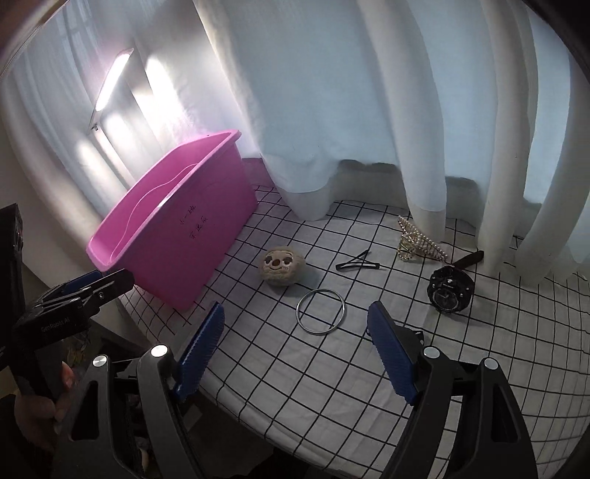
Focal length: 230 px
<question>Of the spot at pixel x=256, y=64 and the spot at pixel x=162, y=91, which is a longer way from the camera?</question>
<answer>The spot at pixel x=162, y=91 is more distant.</answer>
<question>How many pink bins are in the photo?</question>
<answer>One</answer>
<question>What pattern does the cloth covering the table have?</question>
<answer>A grid of dark lines on white</answer>
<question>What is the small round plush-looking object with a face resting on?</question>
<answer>The small round object with a face is resting on the tablecloth.</answer>
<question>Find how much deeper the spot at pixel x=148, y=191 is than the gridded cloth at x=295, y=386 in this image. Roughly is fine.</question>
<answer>Depth difference is 19 cm.</answer>
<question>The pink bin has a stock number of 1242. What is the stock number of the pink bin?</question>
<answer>The stock number of the pink bin is 1242.</answer>
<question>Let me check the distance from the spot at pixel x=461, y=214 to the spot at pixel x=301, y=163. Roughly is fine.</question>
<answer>Somewhere around 31 cm.</answer>
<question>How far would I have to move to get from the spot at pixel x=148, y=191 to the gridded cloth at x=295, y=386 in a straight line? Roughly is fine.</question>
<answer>My estimate is 52 cm.</answer>
